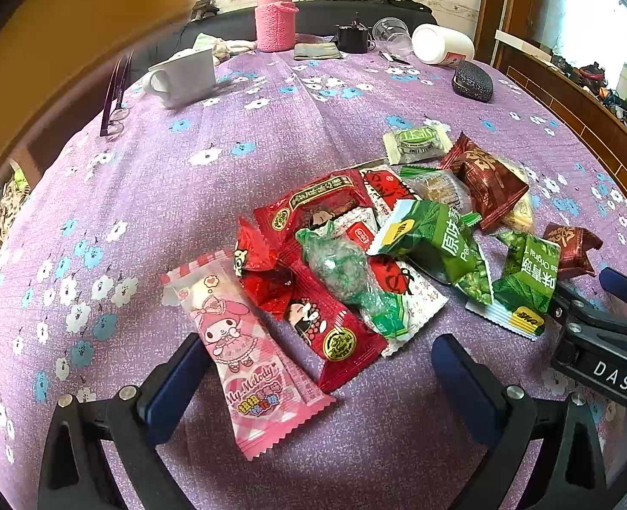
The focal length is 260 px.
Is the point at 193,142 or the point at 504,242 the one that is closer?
the point at 504,242

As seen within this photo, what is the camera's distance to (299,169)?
0.588 feet

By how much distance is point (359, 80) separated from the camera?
10.93 inches

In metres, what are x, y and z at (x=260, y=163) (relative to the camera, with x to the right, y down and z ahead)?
(-0.039, -0.068, 0.185)

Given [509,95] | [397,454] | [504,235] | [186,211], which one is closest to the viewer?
[397,454]

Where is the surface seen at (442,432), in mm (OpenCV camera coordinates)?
(55, 77, 85)

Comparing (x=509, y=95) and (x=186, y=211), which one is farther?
(x=509, y=95)

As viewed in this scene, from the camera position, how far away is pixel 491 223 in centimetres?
13.9

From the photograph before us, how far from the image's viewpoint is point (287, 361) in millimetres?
95

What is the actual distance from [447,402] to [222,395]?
0.328 feet

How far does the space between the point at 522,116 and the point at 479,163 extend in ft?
0.922

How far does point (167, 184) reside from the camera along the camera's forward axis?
180 mm

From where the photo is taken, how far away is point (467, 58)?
0.336 meters

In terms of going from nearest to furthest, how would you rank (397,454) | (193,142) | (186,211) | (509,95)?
(397,454)
(186,211)
(193,142)
(509,95)

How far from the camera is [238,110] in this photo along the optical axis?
23.8cm

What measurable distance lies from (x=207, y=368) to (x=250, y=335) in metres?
0.032

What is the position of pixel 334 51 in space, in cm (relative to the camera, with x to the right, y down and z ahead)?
(3.5, -37.2, 37.2)

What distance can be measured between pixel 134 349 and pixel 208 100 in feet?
0.928

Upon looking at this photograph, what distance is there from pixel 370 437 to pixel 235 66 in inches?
19.32

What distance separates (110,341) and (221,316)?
0.084 m

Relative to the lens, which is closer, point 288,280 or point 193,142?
point 288,280

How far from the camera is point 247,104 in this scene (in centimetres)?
24.4

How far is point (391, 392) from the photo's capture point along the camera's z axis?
0.098 m
